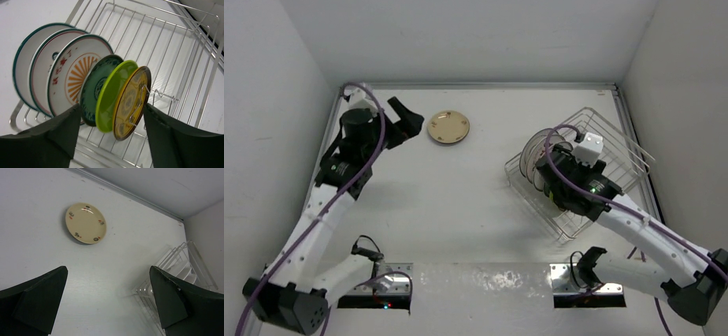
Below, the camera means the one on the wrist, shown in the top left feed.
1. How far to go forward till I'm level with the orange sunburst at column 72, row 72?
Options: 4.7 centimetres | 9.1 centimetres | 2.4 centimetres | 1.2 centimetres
9.1 centimetres
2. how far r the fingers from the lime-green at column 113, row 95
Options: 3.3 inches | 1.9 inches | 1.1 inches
3.3 inches
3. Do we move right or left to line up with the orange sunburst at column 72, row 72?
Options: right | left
left
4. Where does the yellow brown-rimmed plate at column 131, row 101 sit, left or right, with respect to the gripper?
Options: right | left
right
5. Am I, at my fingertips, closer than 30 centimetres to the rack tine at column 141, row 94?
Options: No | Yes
Yes
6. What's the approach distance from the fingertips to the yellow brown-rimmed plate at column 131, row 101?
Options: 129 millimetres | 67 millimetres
67 millimetres
